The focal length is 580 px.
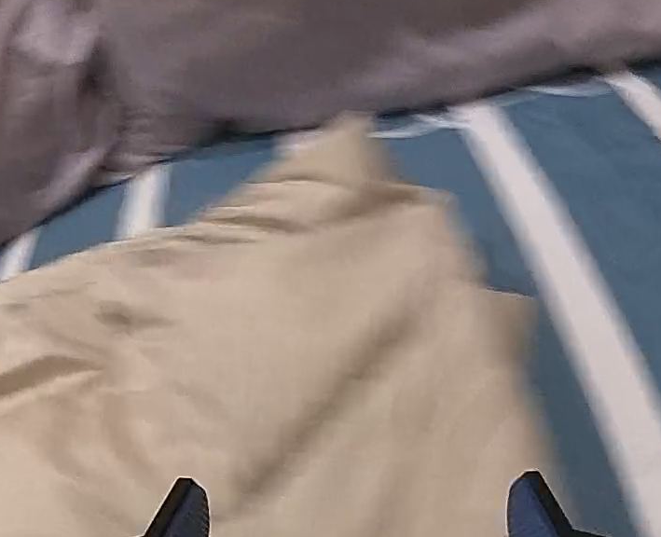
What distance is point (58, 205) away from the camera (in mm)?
458

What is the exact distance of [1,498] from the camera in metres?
0.18

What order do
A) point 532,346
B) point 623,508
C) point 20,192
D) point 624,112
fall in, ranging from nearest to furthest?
1. point 623,508
2. point 532,346
3. point 624,112
4. point 20,192

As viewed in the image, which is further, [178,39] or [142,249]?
[178,39]

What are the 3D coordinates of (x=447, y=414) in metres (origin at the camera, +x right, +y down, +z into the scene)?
(0.034, 0.042, 0.162)

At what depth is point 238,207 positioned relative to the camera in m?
0.22

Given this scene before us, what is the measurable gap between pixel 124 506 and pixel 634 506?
20.5cm

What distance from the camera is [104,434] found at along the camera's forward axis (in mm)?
195

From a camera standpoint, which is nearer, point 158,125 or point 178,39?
point 178,39

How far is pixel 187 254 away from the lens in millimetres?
218

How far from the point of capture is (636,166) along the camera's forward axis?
0.33 m

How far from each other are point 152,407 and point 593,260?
235mm

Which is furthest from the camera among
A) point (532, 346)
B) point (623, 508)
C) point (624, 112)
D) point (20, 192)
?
point (20, 192)

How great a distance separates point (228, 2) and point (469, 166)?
7.55 inches

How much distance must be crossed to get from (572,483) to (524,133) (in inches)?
9.52

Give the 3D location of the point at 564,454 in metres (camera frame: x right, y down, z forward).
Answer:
(0.103, 0.080, 0.229)

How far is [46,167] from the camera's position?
17.40 inches

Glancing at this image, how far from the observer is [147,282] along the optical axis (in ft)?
0.71

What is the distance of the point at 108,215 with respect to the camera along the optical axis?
1.443 ft

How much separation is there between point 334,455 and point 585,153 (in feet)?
0.92

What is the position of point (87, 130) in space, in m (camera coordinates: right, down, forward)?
(-0.201, -0.118, 0.441)

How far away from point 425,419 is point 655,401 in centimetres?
14.1

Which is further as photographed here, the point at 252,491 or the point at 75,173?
the point at 75,173
